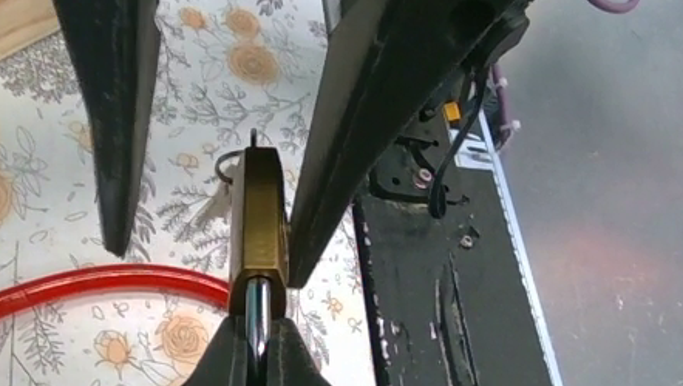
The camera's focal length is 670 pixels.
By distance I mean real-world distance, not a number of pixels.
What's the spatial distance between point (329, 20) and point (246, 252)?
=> 44.8 cm
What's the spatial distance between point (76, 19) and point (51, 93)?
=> 32.1 cm
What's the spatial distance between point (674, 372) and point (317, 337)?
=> 27.4 cm
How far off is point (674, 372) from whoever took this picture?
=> 49.0 cm
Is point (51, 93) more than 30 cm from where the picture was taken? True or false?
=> true
